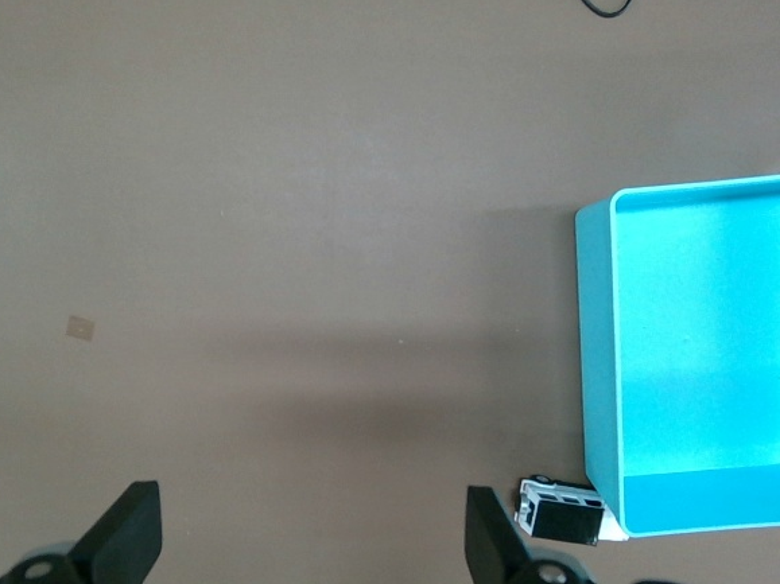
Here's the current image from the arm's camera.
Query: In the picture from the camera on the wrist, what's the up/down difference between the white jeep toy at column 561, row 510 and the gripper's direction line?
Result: down by 18.6 centimeters
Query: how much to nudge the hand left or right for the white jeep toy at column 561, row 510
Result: right by 22.6 centimeters
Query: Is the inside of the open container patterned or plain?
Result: Plain, without a pattern
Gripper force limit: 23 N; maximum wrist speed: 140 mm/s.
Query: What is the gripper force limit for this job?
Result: 23 N
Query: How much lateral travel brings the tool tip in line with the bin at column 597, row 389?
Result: right by 25.5 centimeters
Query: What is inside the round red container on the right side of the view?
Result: The container on the right is rectangular and blue rather than round and red, and no objects are visible inside it.
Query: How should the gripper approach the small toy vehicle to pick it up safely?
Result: Grip its sides gently, avoiding the adjacent container
